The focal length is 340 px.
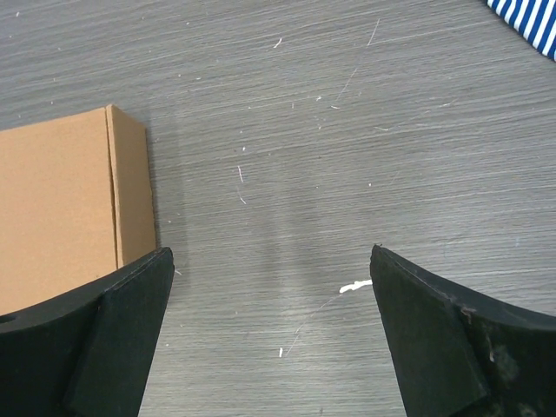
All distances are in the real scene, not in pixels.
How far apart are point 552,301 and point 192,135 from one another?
351 mm

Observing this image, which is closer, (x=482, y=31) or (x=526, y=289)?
(x=526, y=289)

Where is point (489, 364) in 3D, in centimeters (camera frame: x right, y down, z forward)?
(4.3, 3.0, 6.8)

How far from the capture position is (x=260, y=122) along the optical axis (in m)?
0.33

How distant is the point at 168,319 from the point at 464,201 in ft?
0.96

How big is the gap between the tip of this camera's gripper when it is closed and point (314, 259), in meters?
0.17

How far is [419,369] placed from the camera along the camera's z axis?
101 mm

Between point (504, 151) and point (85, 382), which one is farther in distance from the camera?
point (504, 151)

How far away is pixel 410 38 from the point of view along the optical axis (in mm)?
317

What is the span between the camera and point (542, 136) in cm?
28.9

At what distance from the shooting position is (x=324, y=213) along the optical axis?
314 millimetres

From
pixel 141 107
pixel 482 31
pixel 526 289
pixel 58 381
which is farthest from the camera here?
pixel 141 107

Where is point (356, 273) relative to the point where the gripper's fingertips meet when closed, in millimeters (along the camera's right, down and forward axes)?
(76, 36, 155)

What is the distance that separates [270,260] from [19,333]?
0.26 meters

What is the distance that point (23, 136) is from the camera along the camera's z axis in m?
0.30

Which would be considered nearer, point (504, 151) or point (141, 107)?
point (504, 151)

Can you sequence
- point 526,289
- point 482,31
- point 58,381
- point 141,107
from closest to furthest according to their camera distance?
point 58,381, point 526,289, point 482,31, point 141,107

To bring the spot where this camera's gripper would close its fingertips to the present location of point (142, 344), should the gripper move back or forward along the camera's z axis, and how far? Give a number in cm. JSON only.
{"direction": "back", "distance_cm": 3.3}

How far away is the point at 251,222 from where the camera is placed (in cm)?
32.5

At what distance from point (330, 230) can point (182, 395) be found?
0.685 feet

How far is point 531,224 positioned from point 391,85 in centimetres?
17.0

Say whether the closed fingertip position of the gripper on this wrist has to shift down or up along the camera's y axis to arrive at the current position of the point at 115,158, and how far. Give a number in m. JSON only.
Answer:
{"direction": "up", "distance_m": 0.064}

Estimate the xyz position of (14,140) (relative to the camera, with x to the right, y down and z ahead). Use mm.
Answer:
(-235, -65, 306)

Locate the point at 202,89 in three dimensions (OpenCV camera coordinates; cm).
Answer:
(-7.2, -12.6, 34.7)

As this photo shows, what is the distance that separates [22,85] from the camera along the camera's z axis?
1.265ft

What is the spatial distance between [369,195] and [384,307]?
190 millimetres

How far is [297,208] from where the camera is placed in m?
0.32
